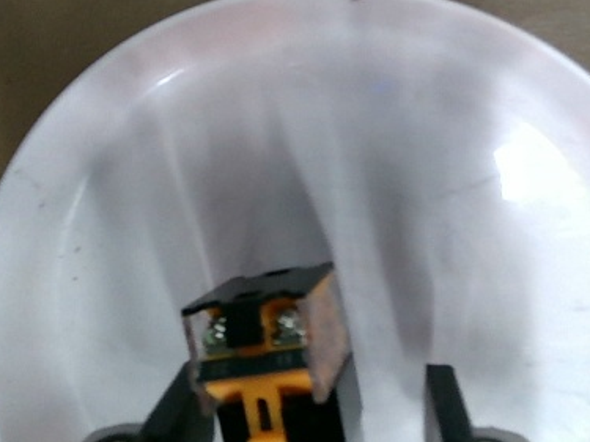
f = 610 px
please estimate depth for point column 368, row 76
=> roughly 144 millimetres
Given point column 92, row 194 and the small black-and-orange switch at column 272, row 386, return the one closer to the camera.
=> the small black-and-orange switch at column 272, row 386
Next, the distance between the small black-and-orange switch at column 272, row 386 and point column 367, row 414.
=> roughly 48 millimetres
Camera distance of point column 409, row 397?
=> roughly 170 millimetres
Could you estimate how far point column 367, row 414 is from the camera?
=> roughly 173 millimetres
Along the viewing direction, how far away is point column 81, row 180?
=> roughly 163 millimetres
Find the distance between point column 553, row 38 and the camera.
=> roughly 139 millimetres
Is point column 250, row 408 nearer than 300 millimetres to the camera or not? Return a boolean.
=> true
